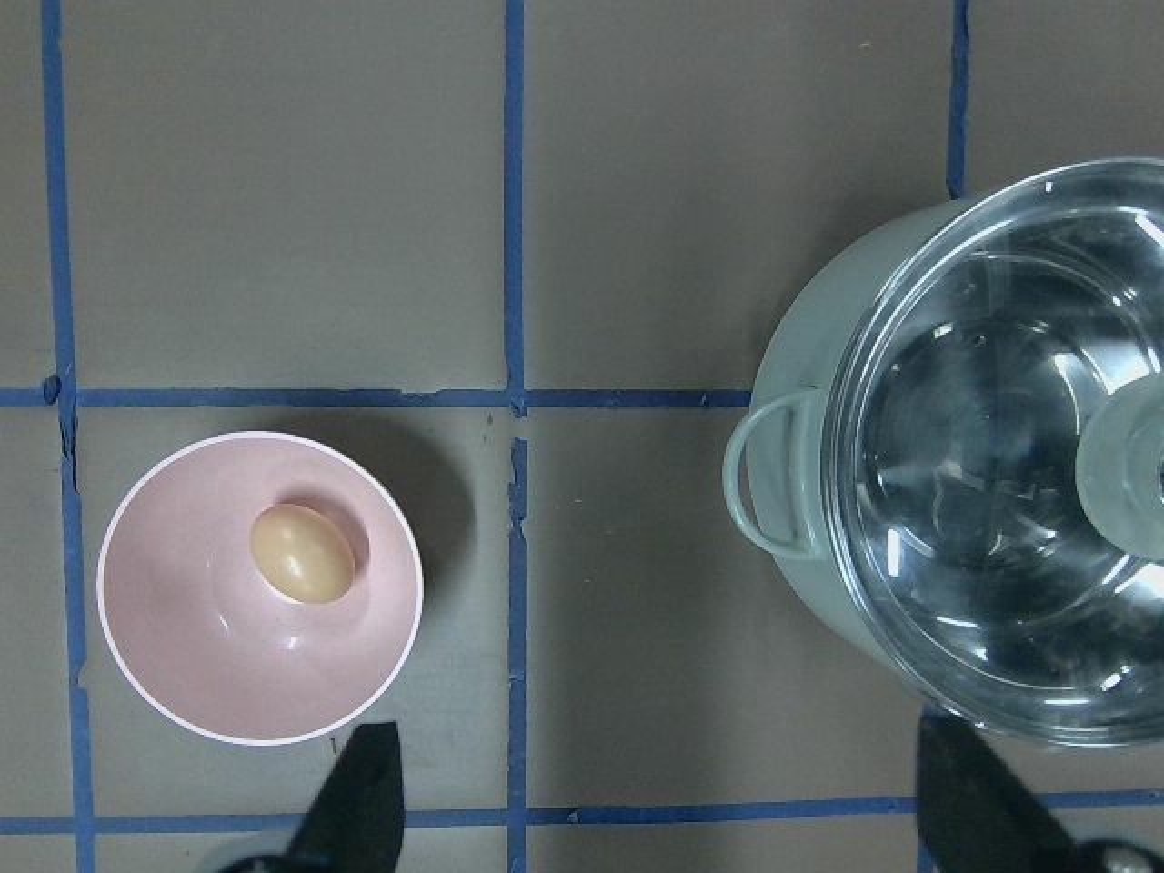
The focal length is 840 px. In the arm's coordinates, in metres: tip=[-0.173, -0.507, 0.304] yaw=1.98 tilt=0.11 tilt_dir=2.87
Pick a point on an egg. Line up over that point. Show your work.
Egg: at (301, 553)
Where the gripper would land: (577, 526)
Error right in the image ≈ -0.141 m
Error up in the image ≈ -0.004 m
Image right, in the arm's axes = (cos(yaw), sin(yaw)) = (cos(1.98), sin(1.98)) = (-0.398, 0.917)
Image up, in the arm's axes = (-sin(yaw), cos(yaw)) = (-0.917, -0.398)
Move = error right · image right + error up · image up = -0.141 · (-0.398, 0.917) + (-0.004) · (-0.917, -0.398) = (0.060, -0.128) m
Target = tip + move = (-0.173, -0.507) + (0.060, -0.128) = (-0.113, -0.635) m
Length of the move = √(0.060² + (-0.128)²) = 0.141 m
Lined up to begin with (within 0.02 m)? 0.141 ≥ 0.02, so no
